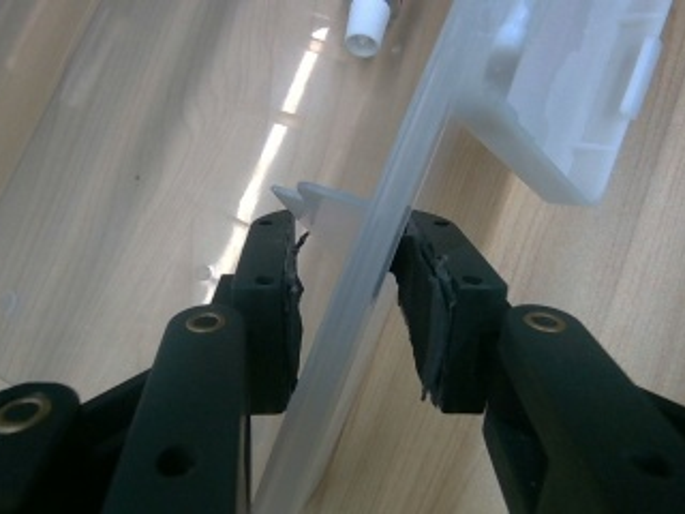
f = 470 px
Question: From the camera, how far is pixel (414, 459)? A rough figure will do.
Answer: 0.15 m

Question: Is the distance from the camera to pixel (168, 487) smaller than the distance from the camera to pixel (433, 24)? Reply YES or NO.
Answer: YES

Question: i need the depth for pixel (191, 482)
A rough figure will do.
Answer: 0.05 m

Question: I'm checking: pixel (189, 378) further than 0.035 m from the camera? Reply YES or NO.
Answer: YES

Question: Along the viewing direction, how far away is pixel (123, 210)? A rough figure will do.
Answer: 0.19 m

